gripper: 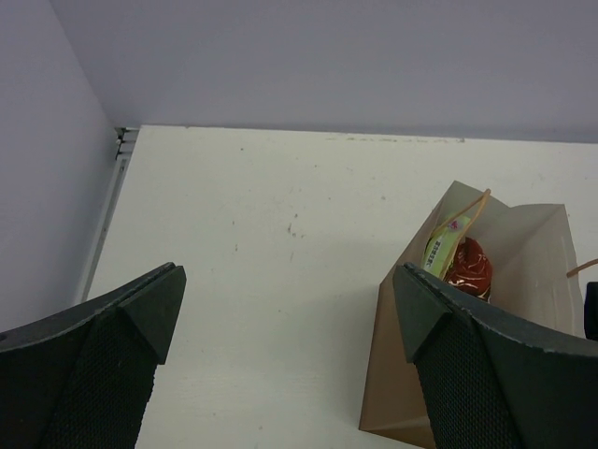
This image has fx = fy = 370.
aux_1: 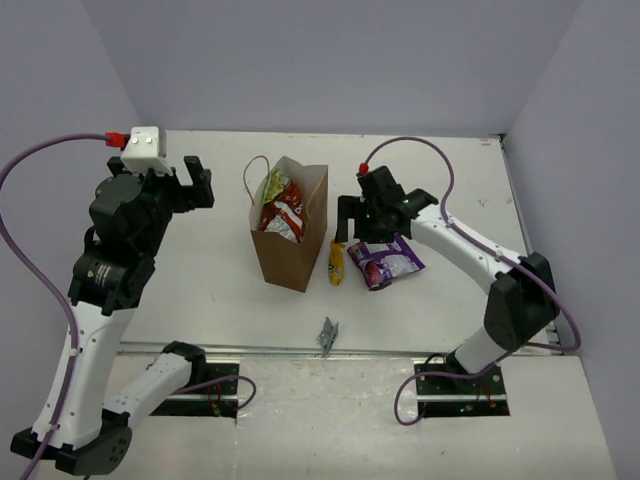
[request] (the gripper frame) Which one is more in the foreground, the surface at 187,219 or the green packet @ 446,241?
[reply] the green packet @ 446,241
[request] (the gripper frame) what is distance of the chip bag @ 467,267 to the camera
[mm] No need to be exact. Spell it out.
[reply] three hundred forty millimetres
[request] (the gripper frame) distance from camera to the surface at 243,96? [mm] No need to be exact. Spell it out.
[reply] six hundred seventy-three millimetres
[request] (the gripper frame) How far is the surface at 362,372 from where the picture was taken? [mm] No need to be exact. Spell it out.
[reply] five hundred three millimetres
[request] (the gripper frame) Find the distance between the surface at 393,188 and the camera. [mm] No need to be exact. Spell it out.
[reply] six hundred seventy-six millimetres
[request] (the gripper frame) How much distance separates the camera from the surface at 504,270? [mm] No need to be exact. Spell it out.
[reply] three hundred seventy-eight millimetres
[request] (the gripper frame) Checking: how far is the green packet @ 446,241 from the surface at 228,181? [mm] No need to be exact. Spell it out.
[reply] four hundred forty-six millimetres
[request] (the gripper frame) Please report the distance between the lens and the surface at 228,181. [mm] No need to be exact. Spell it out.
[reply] six hundred sixty-three millimetres
